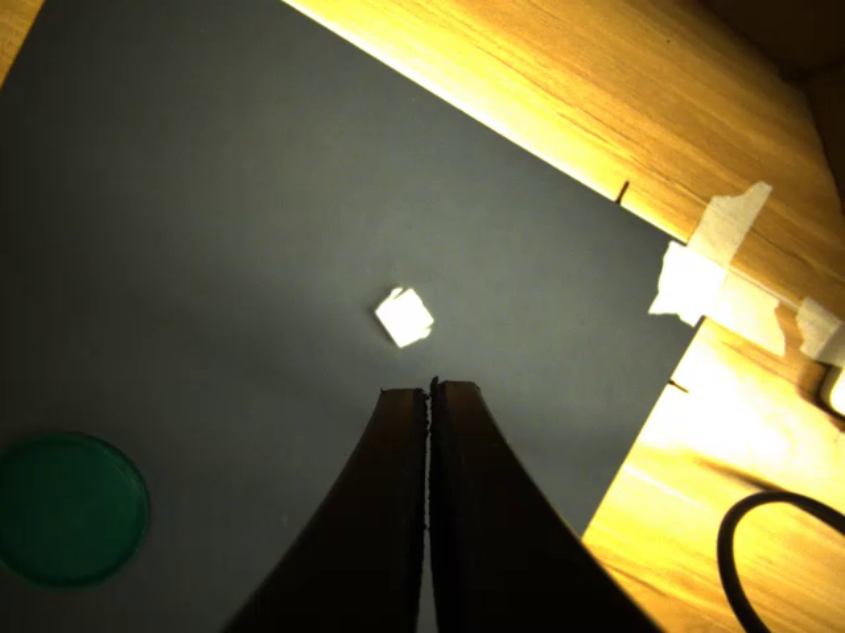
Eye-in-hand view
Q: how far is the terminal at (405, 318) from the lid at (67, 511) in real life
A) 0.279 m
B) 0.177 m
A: B
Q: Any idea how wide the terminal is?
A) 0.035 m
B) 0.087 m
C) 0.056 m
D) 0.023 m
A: D
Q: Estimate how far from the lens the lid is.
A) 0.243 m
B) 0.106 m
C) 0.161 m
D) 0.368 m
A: D
